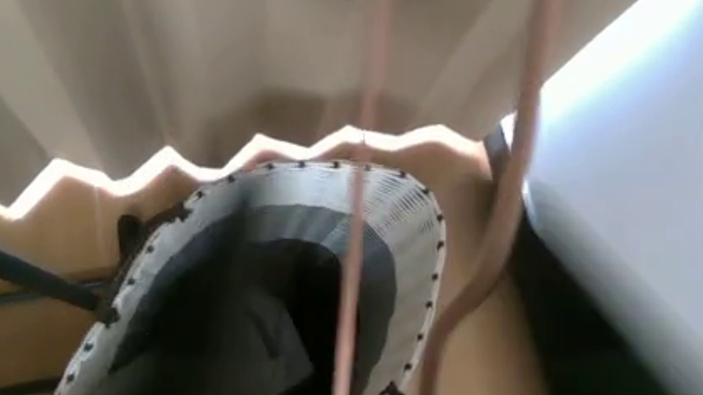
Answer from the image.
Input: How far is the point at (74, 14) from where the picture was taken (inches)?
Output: 21.9 in
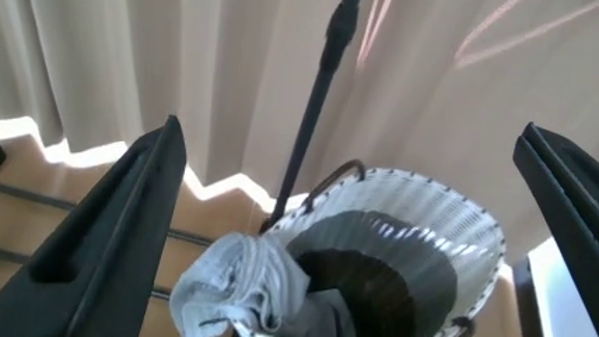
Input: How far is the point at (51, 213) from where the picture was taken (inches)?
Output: 43.3 in
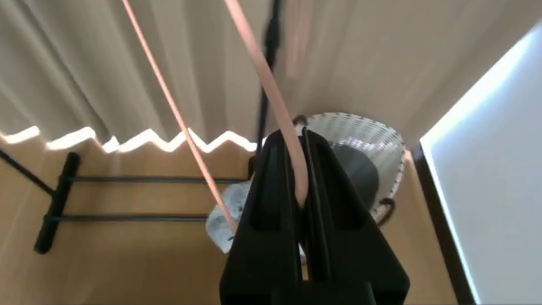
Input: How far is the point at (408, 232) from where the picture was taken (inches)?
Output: 44.7 in
